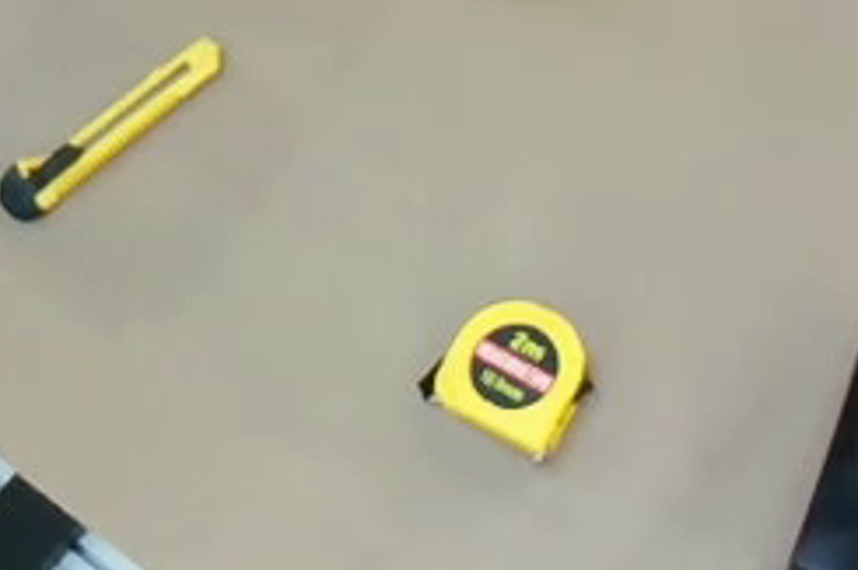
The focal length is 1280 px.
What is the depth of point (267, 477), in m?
0.578
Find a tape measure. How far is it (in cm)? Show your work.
Position in the image: (513, 375)
Edge pixels: (483, 428), (550, 309)
Size in the image = sqrt((550 - 483)**2 + (428 - 309)**2) = 137 px
True size ~ 5.9 cm
Distance from the camera = focal length * true size / size in the image = 1280 * 5.9 / 137 = 55.1 cm
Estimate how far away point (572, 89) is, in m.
0.601
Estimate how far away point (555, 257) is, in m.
0.574
